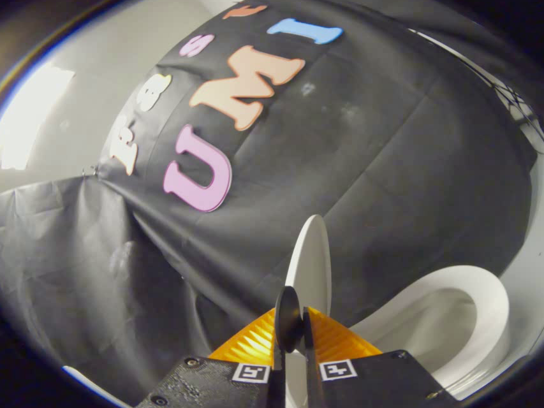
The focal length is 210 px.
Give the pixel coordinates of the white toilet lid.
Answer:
(312, 262)

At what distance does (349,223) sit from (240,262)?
39.5cm

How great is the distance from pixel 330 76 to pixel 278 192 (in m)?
0.46

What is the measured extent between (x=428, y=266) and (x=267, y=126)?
69.9cm

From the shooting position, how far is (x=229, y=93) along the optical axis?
64.6 centimetres

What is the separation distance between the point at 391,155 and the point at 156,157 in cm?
93.7

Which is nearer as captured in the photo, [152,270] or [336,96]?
[336,96]

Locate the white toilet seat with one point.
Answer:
(485, 306)

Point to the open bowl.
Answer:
[425, 338]

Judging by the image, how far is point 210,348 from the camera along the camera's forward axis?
0.41m

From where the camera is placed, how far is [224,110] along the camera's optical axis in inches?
25.93

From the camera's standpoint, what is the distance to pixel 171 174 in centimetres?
78.6

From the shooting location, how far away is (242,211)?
660 mm

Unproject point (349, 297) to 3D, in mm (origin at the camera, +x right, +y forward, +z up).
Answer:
(239, 551, -338)

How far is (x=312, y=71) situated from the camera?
0.52 meters

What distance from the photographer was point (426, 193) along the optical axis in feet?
1.44

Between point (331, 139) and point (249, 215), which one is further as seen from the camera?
point (249, 215)

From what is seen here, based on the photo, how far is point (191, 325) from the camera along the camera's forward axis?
1.562 ft

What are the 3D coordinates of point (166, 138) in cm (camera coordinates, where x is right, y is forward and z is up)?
(-48.0, 79.0, 34.2)

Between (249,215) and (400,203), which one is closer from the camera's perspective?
(400,203)
